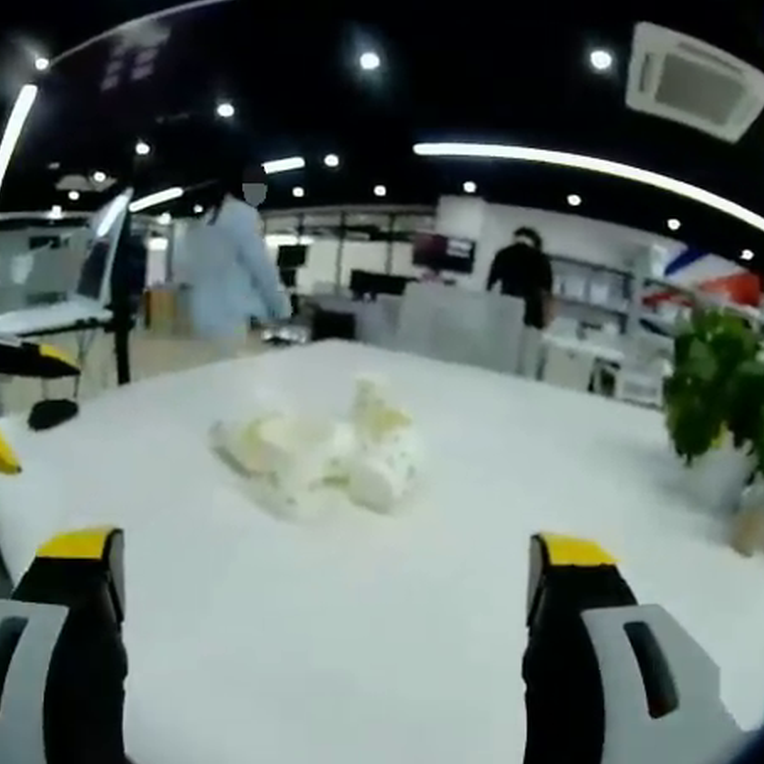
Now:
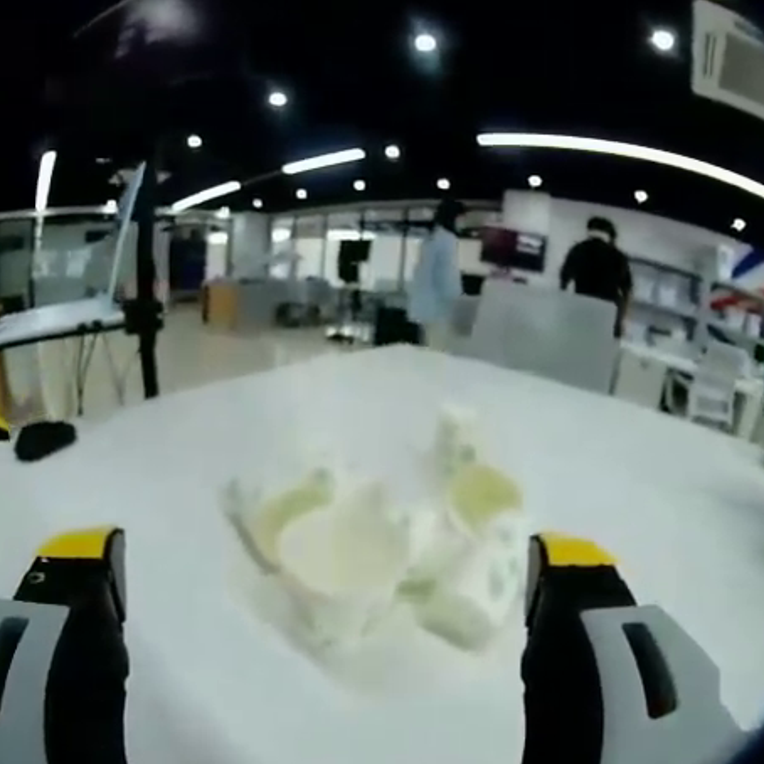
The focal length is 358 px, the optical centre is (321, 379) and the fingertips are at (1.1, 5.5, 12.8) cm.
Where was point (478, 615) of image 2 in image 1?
[382, 489]
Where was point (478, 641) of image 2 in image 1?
[388, 510]
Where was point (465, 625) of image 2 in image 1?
[376, 497]
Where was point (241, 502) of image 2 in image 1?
[224, 437]
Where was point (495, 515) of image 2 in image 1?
[391, 430]
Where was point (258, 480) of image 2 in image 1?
[236, 424]
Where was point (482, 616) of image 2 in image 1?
[385, 490]
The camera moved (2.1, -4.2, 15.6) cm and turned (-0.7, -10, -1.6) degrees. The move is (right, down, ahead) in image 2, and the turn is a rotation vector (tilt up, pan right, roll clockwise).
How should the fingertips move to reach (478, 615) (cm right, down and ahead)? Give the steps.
In image 1: (382, 489)
Lens distortion: too large to triangulate
Depth ≈ 16.3 cm
Right of the camera ≈ 9.3 cm
Down from the camera ≈ 14.0 cm
Offset = (right, down, depth) - fingertips = (9.3, 14.0, 16.3) - (1.1, 5.5, 12.8) = (8.2, 8.5, 3.5) cm
If I closed now, would that point be between the fingertips? no
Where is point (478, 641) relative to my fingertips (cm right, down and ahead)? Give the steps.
In image 1: (388, 510)
Lens distortion: too large to triangulate
Depth ≈ 16.9 cm
Right of the camera ≈ 10.2 cm
Down from the camera ≈ 17.1 cm
Offset = (right, down, depth) - fingertips = (10.2, 17.1, 16.9) - (1.1, 5.5, 12.8) = (9.1, 11.6, 4.1) cm
If I closed now, would that point be between the fingertips? no
